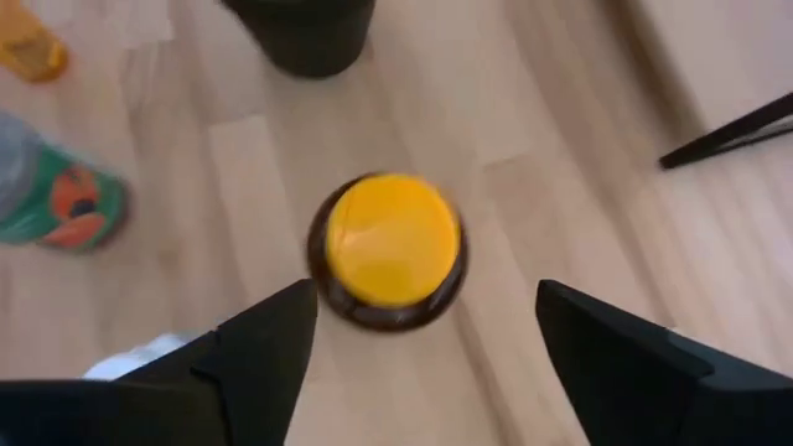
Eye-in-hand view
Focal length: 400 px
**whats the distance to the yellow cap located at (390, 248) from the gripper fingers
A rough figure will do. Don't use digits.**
Three centimetres

